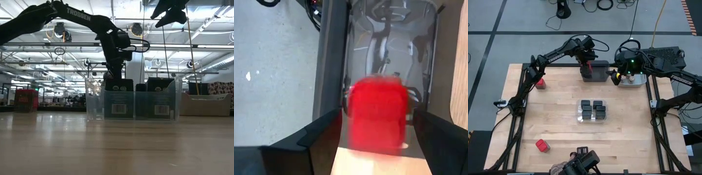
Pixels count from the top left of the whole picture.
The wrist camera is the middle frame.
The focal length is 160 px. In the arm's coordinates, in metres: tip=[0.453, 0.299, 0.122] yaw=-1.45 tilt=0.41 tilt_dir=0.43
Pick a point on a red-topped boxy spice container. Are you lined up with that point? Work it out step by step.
Red-topped boxy spice container: at (378, 115)
Going straight down, the gripper lands at: (380, 111)
Offset right in the image ≈ -0.001 m
Offset up in the image ≈ -0.004 m
Image right, in the arm's axes = (cos(yaw), sin(yaw)) = (cos(-1.45), sin(-1.45)) = (0.121, -0.993)
Image up, in the arm's axes = (-sin(yaw), cos(yaw)) = (0.993, 0.121)
Move = offset right * image right + offset up * image up = -0.001 * (0.121, -0.993) + (-0.004) * (0.993, 0.121) = (-0.004, 0.001) m
Goal = tip + move = (0.453, 0.299) + (-0.004, 0.001) = (0.449, 0.300) m
Length of the move = sqrt((-0.004)^2 + 0.001^2) = 0.004 m
Lined up (within 0.02 m)? 0.004 < 0.02, so yes
